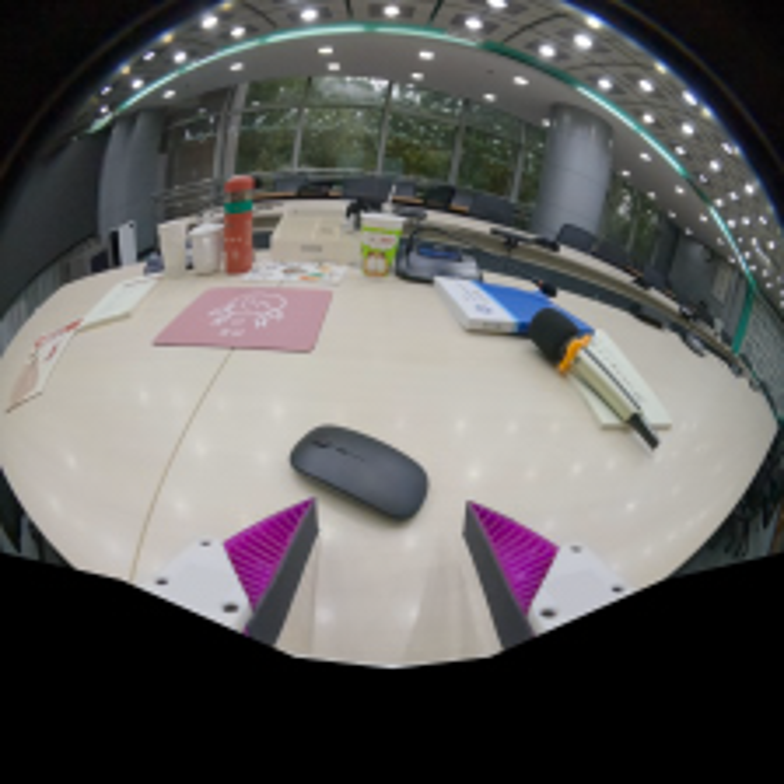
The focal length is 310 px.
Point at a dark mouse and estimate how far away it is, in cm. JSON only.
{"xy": [365, 470], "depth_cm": 22.1}
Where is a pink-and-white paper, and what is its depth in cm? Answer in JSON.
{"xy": [278, 320], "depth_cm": 42.4}
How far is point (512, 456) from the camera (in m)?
0.278
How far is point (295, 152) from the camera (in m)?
3.565
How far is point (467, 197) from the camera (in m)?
4.141
